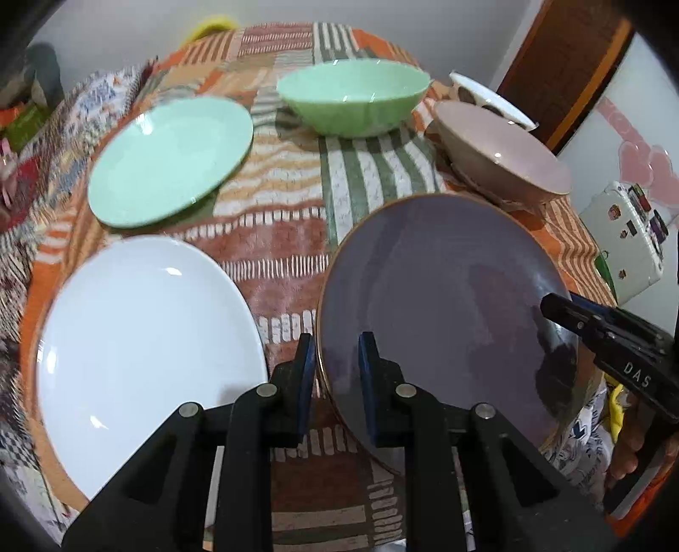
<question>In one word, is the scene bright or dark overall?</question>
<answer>Bright</answer>
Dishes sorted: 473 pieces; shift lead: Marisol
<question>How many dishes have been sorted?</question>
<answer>473 pieces have been sorted.</answer>
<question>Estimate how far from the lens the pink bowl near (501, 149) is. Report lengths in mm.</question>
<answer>232 millimeters</answer>
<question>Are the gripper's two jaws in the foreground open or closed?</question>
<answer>The gripper's two jaws are open, with a gap between them.</answer>
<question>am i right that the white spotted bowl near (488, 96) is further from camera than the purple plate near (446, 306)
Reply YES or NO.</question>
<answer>YES</answer>
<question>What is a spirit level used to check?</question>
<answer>Whether a surface is level or plumb</answer>
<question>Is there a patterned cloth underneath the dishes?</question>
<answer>Yes, the dishes are sitting on a patterned cloth.</answer>
